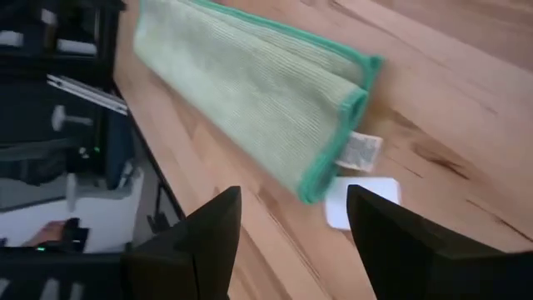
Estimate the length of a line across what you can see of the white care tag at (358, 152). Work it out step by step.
Actual size ~ 2.4 cm
Edges: (354, 169), (364, 134)
Size in pixels = sqrt((364 - 354)**2 + (169 - 134)**2) = 36 px
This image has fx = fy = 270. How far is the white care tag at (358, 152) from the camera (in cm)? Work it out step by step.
Depth = focal length * actual size / size in pixels = 270 * 2.4 / 36 = 18.0 cm
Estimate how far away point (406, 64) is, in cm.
15.1
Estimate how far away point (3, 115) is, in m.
0.651
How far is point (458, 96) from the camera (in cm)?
13.6
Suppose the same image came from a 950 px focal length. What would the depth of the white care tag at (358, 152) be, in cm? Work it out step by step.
Depth = focal length * actual size / size in pixels = 950 * 2.4 / 36 = 63.3 cm
